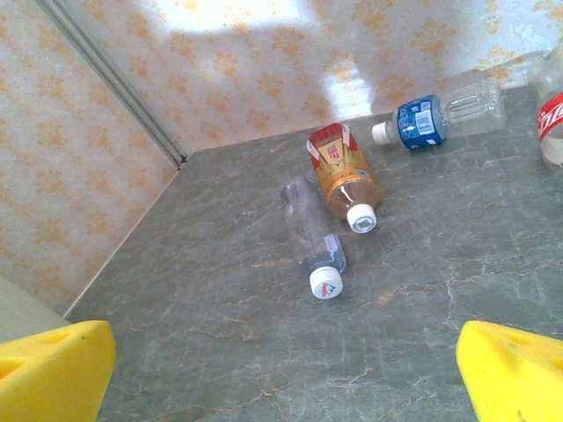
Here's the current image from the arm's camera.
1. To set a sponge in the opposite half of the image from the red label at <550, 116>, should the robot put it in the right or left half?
Left
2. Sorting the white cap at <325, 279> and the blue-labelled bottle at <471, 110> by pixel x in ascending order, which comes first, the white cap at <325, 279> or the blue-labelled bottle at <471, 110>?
The white cap
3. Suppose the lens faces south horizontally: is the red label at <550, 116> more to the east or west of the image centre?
West
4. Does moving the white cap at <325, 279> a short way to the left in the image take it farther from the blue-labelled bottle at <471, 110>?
Yes
